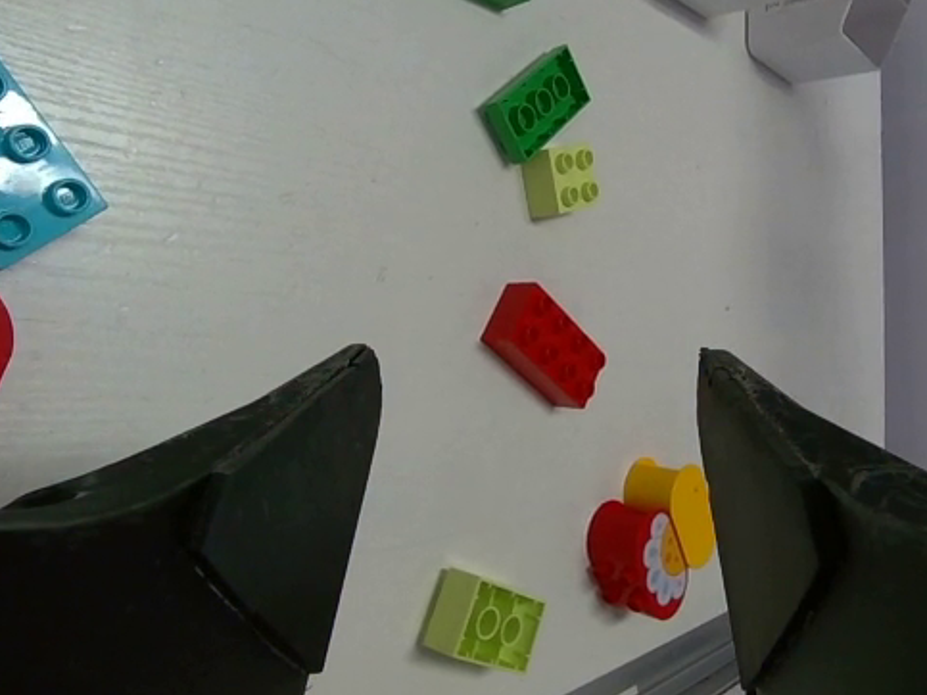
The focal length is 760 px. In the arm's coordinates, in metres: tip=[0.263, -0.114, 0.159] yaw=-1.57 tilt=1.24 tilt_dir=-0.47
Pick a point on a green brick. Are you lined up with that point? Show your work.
Green brick: pixel (482, 623)
Spot straight below the gripper: (182, 364)
Error right in the image ~ 0.125 m
Error up in the image ~ -0.106 m
Image right, in the arm's axes = (cos(yaw), sin(yaw)) = (cos(-1.57), sin(-1.57)) = (0.001, -1.000)
Image up, in the arm's axes = (-sin(yaw), cos(yaw)) = (1.000, 0.001)
Move = error right * image right + error up * image up = 0.125 * (0.001, -1.000) + (-0.106) * (1.000, 0.001) = (-0.106, -0.125) m
Target = tip + move = (0.263, -0.114) + (-0.106, -0.125) = (0.157, -0.239) m
Distance to move = sqrt((-0.106)**2 + (-0.125)**2) = 0.164 m
Lined up (within 0.02 m)? 0.164 >= 0.02, so no
